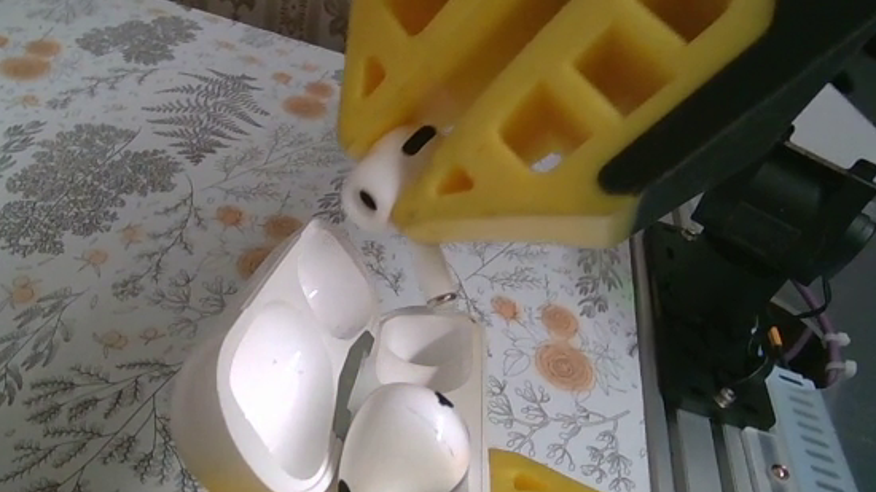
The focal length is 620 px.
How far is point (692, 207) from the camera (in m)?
0.561
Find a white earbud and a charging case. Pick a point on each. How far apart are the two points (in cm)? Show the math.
White earbud: pixel (405, 459), depth ≈ 7.3 cm
Charging case: pixel (257, 389), depth ≈ 7.3 cm
Offset across the image ≈ 1.9 cm
Depth offset = 7.3 − 7.3 = 0.0 cm
Straight-line distance = √(offset across the image² + depth offset²) = √(1.9² + 0.0²) = 1.9 cm
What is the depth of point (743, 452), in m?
0.376
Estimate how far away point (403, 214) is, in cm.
9.7
